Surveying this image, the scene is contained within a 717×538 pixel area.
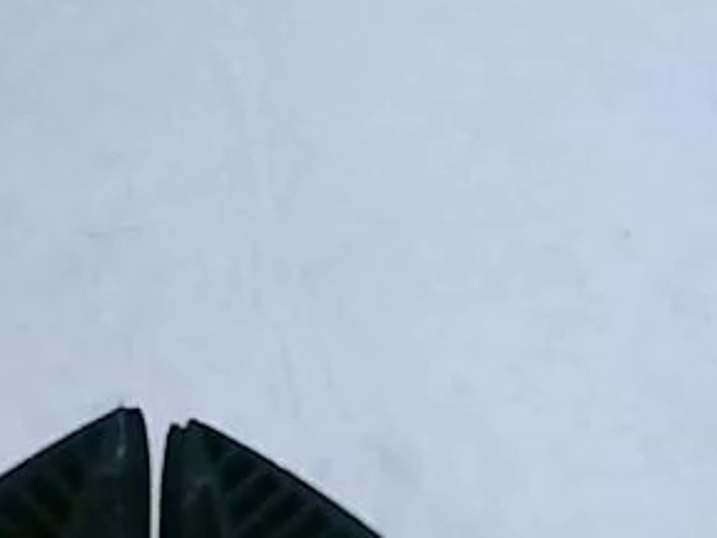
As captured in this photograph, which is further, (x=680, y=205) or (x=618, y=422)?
(x=680, y=205)

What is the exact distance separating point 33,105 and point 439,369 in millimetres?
138

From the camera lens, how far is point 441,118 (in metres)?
0.324

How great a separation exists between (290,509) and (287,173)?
0.637 ft

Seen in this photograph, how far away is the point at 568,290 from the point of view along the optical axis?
290 millimetres

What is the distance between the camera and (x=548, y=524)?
24.9cm

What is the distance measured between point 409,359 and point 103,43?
0.138 meters

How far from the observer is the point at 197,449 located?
131 mm

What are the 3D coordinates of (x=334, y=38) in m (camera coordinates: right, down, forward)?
(-0.007, -0.069, 0.340)

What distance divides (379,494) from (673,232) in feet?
0.368

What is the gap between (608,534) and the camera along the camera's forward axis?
24.9 centimetres

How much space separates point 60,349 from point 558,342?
12.0 cm

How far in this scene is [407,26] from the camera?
347 mm

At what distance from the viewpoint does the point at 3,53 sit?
32.3 cm

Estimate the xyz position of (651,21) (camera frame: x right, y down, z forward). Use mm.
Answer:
(88, -75, 358)

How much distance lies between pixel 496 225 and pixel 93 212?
10.6 cm

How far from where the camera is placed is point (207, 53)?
331 mm

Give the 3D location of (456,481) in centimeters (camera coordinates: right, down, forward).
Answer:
(2.2, 4.7, 25.3)

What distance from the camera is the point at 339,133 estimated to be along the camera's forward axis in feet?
1.037

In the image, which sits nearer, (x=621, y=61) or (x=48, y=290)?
(x=48, y=290)

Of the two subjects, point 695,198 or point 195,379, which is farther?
point 695,198
